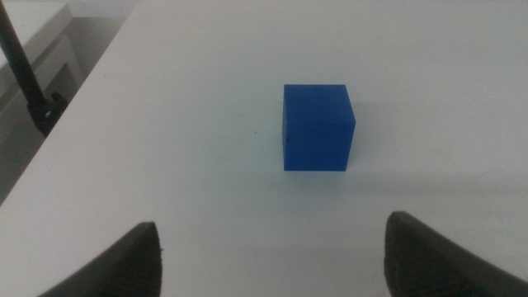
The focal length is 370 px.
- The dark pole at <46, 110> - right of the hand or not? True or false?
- False
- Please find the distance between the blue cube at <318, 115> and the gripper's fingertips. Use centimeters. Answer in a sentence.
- Measured from the fingertips, the blue cube at <318, 115> is 15.4 centimeters away.
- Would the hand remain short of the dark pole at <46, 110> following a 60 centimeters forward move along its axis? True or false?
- False
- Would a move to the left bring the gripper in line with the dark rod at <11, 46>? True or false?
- True
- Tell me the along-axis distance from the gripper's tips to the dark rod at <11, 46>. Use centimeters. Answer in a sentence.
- Counting only the direction the gripper points, the dark rod at <11, 46> is ahead of the jaw tips by 32.3 centimeters.
